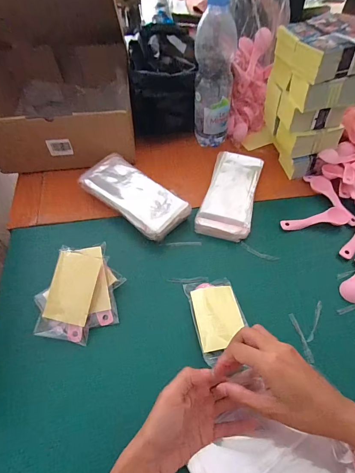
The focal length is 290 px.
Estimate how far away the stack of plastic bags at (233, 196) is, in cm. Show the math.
Edges: (238, 154), (219, 239)
Actual span ≈ 15.7 cm
Span in the image = √((238 - 219)² + (239 - 154)²) = 87 px
Distance = focal length · actual span / span in the image = 290 · 15.7 / 87 = 52.3 cm
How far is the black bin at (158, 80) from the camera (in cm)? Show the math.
Edges: (162, 23), (162, 138)
Actual span ≈ 23.6 cm
Span in the image = 138 - 23 = 115 px
Distance = focal length · actual span / span in the image = 290 · 23.6 / 115 = 59.5 cm
